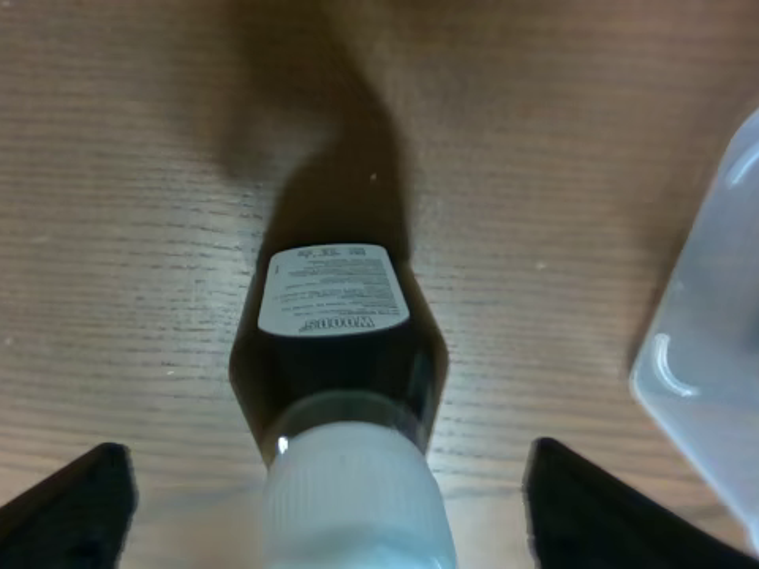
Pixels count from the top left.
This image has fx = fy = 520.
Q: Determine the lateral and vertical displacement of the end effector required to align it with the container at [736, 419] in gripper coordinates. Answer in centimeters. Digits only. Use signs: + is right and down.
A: 16.5, 6.3
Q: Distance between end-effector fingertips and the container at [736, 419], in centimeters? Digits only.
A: 19.6
